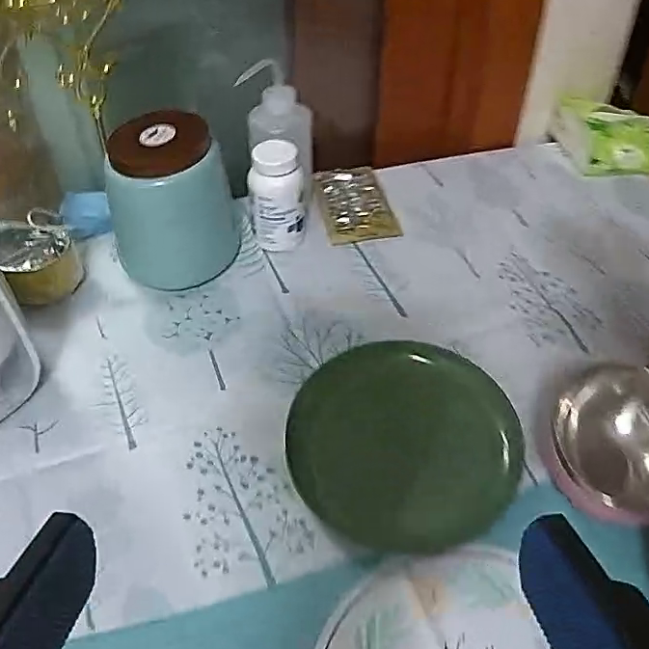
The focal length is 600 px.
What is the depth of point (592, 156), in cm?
61.9
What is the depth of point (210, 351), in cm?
49.2
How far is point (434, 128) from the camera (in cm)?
64.0
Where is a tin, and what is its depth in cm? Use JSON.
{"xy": [40, 264], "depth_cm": 49.0}
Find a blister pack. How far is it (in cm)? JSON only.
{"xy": [359, 206], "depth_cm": 58.7}
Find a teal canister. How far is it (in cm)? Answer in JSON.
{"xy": [175, 206], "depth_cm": 45.4}
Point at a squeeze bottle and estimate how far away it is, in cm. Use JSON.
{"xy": [282, 120], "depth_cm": 50.8}
